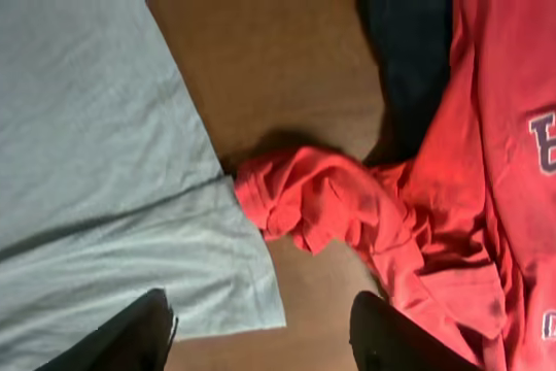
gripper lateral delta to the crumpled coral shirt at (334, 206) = right by 2.2 inches
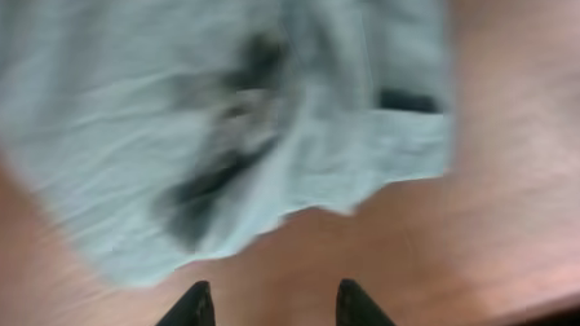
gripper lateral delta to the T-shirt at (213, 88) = left by 1.2 inches
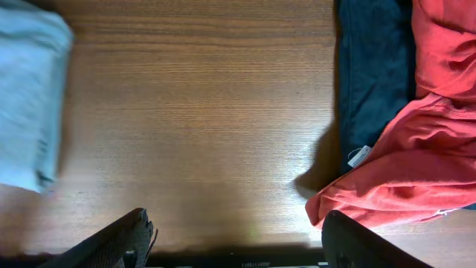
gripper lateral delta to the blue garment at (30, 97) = left by 9.3 inches
